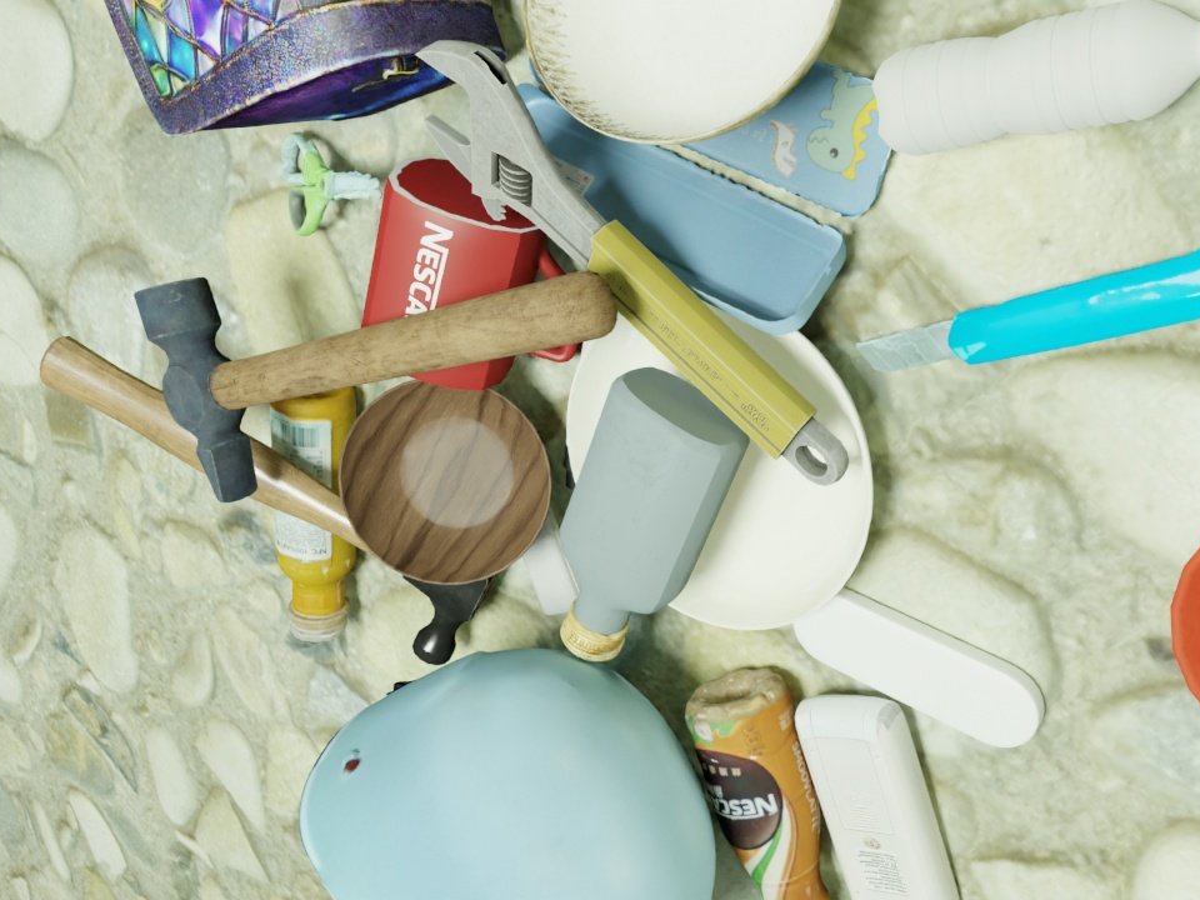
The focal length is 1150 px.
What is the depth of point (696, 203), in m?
0.536
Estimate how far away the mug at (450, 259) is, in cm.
62.3
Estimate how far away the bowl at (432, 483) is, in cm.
65.7
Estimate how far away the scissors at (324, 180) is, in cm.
66.0
